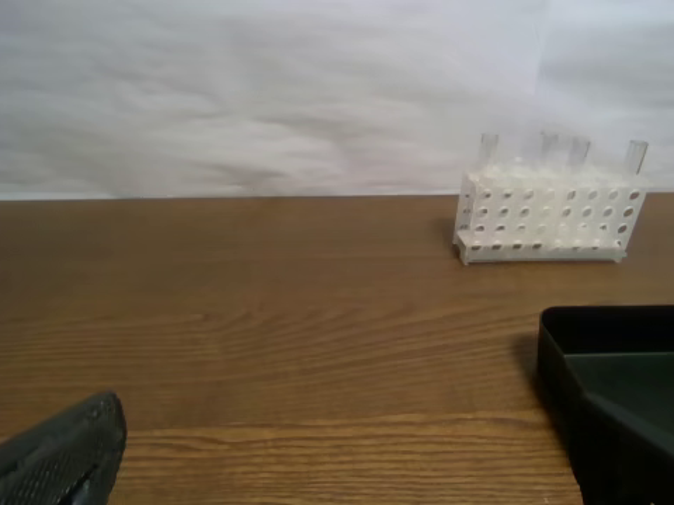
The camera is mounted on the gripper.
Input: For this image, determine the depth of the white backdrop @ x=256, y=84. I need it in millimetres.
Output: approx. 563 millimetres
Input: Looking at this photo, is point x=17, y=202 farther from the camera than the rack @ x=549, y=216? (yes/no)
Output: yes
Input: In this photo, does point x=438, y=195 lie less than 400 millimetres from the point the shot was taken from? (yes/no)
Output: no
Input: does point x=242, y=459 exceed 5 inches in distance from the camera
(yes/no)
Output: yes
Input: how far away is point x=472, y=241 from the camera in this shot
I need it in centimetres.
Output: approx. 49.0 centimetres
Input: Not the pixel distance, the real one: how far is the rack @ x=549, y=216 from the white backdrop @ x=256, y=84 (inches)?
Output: approx. 14.8 inches
